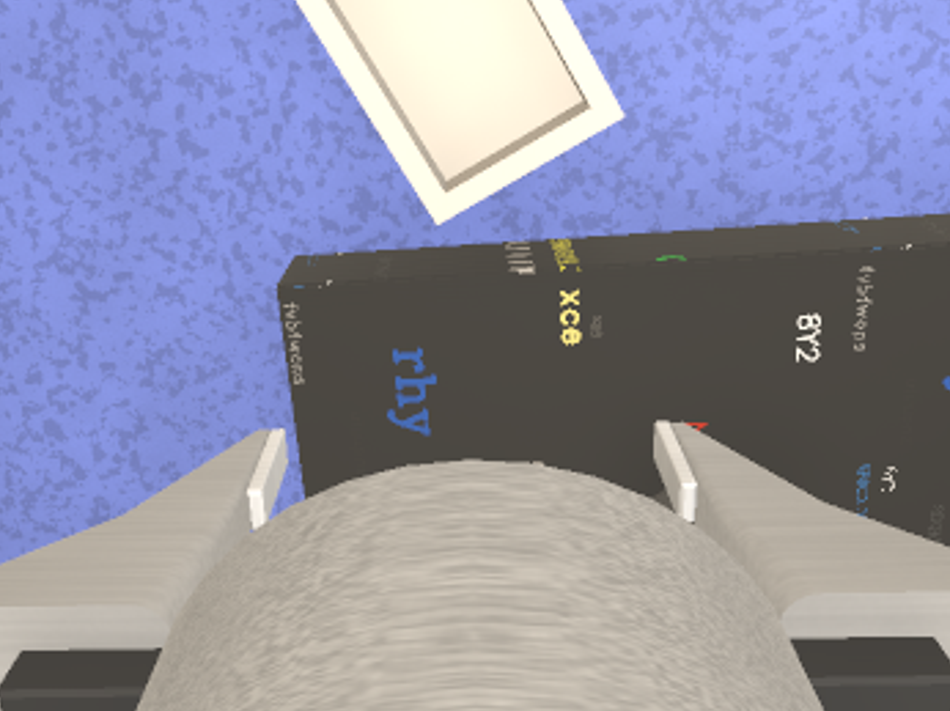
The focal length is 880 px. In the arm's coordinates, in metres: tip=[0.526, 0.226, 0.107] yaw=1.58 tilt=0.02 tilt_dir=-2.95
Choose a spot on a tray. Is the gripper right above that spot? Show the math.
Tray: at (443, 17)
Spot straight below the gripper: (466, 202)
Offset right in the image ≈ -0.006 m
Offset up in the image ≈ 0.058 m
Image right, in the arm's axes = (cos(yaw), sin(yaw)) = (cos(1.58), sin(1.58)) = (-0.009, 1.000)
Image up, in the arm's axes = (-sin(yaw), cos(yaw)) = (-1.000, -0.009)
Move = offset right × image right + offset up × image up = -0.006 × (-0.009, 1.000) + 0.058 × (-1.000, -0.009) = (-0.058, -0.007) m
Target = tip + move = (0.526, 0.226) + (-0.058, -0.007) = (0.468, 0.219) m
Length of the move = √((-0.058)² + (-0.007)²) = 0.058 m
Lined up (within 0.02 m)? 0.058 ≥ 0.02, so no
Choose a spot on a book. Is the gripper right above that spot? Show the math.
Book: at (712, 339)
Spot straight below the gripper: (466, 202)
Offset right in the image ≈ 0.079 m
Offset up in the image ≈ -0.044 m
Image right, in the arm's axes = (cos(yaw), sin(yaw)) = (cos(1.58), sin(1.58)) = (-0.009, 1.000)
Image up, in the arm's axes = (-sin(yaw), cos(yaw)) = (-1.000, -0.009)
Move = offset right × image right + offset up × image up = 0.079 × (-0.009, 1.000) + (-0.044) × (-1.000, -0.009) = (0.043, 0.079) m
Target = tip + move = (0.526, 0.226) + (0.043, 0.079) = (0.569, 0.305) m
Length of the move = √(0.043² + 0.079²) = 0.090 m
Lined up (within 0.02 m)? 0.090 ≥ 0.02, so no
